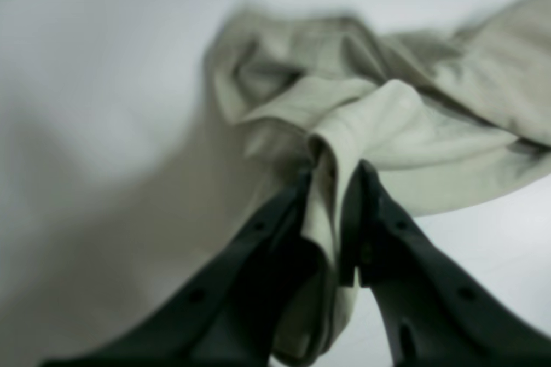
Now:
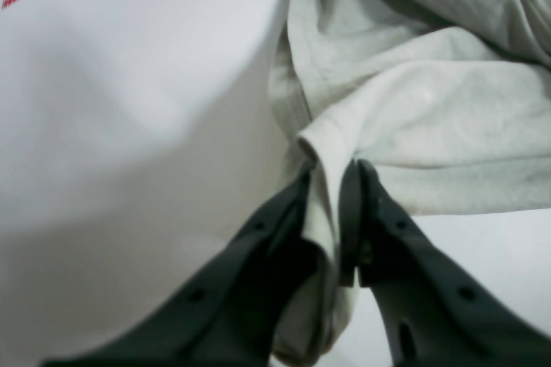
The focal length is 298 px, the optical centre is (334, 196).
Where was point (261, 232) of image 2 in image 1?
on the gripper
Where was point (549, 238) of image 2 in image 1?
out of view
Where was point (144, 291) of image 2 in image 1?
out of view
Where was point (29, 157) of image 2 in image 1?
out of view
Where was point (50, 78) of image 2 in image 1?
out of view
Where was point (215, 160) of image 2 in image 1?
out of view
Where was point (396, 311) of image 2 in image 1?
on the gripper
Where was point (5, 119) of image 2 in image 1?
out of view
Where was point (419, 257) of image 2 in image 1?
on the gripper
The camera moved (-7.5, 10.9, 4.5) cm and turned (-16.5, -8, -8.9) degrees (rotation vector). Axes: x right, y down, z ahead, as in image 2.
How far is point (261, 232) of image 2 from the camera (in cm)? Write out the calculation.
In image 1: it moves with the camera, so can't triangulate
Depth by eye ≈ 8.3 cm
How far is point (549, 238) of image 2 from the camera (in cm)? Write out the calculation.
In image 1: out of view, so can't triangulate
Depth by eye ≈ 19.7 cm
